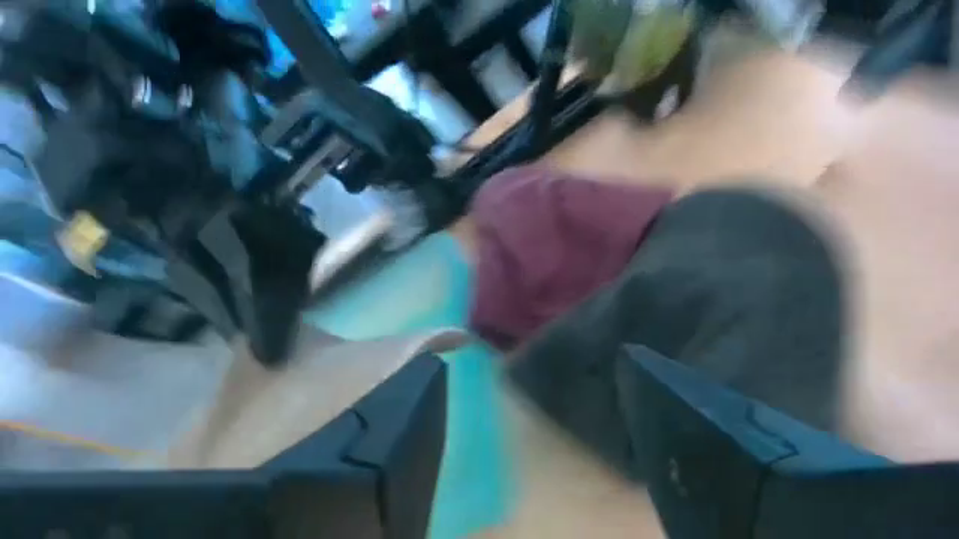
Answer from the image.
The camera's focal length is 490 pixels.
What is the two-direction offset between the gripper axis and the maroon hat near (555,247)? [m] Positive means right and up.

(+0.045, -0.055)

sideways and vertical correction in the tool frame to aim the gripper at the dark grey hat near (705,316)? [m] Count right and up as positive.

(+0.106, -0.052)

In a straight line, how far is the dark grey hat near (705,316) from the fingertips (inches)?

7.1

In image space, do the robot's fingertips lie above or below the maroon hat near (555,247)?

below

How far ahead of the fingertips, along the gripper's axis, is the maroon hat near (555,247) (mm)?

269

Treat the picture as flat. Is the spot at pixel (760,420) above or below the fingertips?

below

